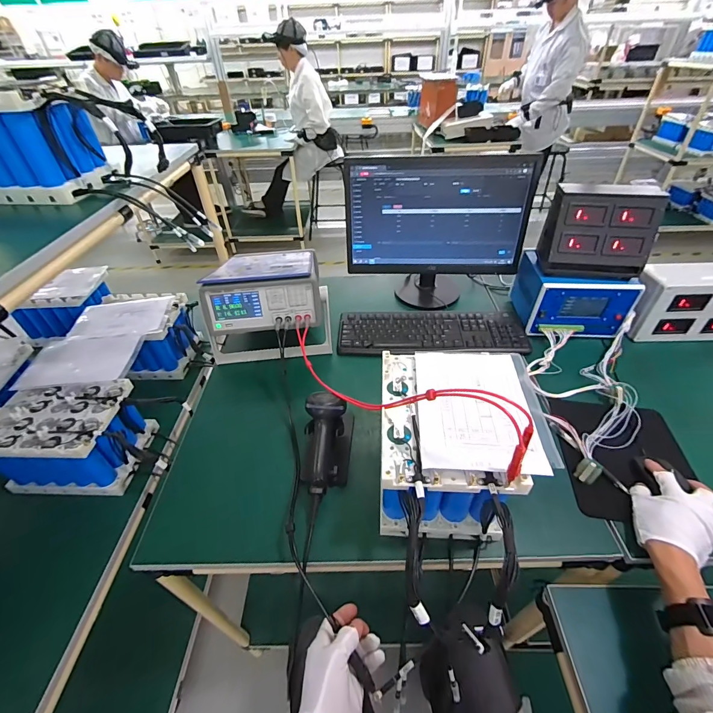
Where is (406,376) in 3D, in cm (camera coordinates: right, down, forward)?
(8.0, 3.2, 56.5)

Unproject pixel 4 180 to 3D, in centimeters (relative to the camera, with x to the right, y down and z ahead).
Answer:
(-61.7, -30.9, 62.3)

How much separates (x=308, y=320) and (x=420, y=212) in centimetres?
39.2

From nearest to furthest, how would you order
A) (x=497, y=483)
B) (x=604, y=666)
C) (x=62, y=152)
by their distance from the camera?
(x=497, y=483), (x=604, y=666), (x=62, y=152)

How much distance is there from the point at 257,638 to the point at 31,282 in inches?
37.31

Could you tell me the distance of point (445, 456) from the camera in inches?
17.30

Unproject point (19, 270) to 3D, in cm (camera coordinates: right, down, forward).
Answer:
(-45.7, -11.6, 48.1)

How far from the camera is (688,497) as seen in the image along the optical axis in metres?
0.501

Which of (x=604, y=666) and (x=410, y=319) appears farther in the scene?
(x=410, y=319)

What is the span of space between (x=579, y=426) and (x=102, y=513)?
1.296 metres

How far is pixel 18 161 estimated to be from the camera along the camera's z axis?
0.606 metres

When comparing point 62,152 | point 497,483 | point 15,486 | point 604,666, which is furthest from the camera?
point 15,486

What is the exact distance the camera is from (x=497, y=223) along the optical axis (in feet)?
2.793

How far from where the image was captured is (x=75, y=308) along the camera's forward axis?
3.328 feet

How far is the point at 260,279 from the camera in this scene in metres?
0.703

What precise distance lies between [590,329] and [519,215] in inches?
12.29

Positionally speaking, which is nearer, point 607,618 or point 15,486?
point 607,618

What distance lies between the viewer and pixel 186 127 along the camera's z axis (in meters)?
2.174

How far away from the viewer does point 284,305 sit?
0.726 meters

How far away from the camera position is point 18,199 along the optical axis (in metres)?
0.640

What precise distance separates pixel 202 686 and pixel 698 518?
1.172m

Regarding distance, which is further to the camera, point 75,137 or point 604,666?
point 75,137

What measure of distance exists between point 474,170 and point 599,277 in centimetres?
36.0
